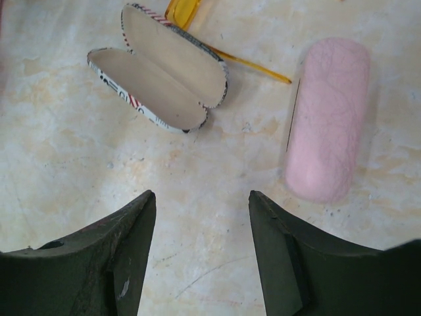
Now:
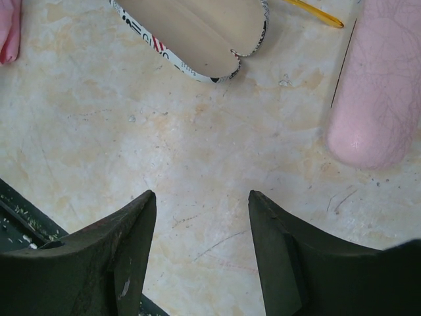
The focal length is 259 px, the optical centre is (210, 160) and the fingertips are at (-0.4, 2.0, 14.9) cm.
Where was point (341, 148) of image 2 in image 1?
[297, 185]
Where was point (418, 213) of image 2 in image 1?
[365, 237]
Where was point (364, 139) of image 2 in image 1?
[315, 178]
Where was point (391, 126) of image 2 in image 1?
[334, 167]
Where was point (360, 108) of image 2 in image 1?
[309, 152]
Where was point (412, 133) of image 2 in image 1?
[352, 171]
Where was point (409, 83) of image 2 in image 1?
[344, 132]
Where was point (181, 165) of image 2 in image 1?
[159, 207]
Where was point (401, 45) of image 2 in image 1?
[335, 102]
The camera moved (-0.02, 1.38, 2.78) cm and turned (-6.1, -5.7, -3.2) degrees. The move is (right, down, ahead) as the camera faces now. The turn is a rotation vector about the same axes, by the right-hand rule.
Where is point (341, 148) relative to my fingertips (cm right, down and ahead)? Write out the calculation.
Same point in image 1: (297, 185)
Lens distortion: small
With the camera's turn undone = (297, 185) rotated by (6.1, 5.7, 3.2) degrees = (325, 163)
Parallax in x = 325 - 341 = -16 px
Pixels from centre = 325 - 210 = 115 px
Depth = (focal length × move right - pixels from centre × move ahead) / parallax = (259 × (-0.02) - 115 × 2.78) / (-16) = (-5.18 - 319.7) / (-16) = -324.88 / (-16) = 20.3 cm
Right of the camera = (x - centre x) × depth / focal length = (341 - 210) × 20.3 / 259 = 10.3 cm
Down from the camera = (y - centre y) × depth / focal length = (148 - 160) × 20.3 / 259 = -0.9 cm
From the fingertips = (right, down, depth) - fingertips = (10.3, -0.9, 20.3) - (-0.4, 2.0, 14.9) = (10.7, -2.9, 5.4) cm
Between the fingers? no
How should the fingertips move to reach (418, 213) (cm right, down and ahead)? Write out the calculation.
Same point in image 1: (365, 237)
Lens distortion: small
With the camera's turn undone = (365, 237) rotated by (6.1, 5.7, 3.2) degrees = (393, 221)
Parallax in x = 393 - 418 = -25 px
Pixels from centre = 393 - 210 = 183 px
Depth = (focal length × move right - pixels from centre × move ahead) / parallax = (259 × (-0.02) - 183 × 2.78) / (-25) = (-5.18 - 508.74) / (-25) = -513.92 / (-25) = 20.6 cm
Right of the camera ≈ 16.8 cm
Down from the camera ≈ 4.3 cm
From the fingertips = (right, down, depth) - fingertips = (16.8, 4.3, 20.6) - (-0.4, 2.0, 14.9) = (17.2, 2.3, 5.7) cm
Between the fingers? no
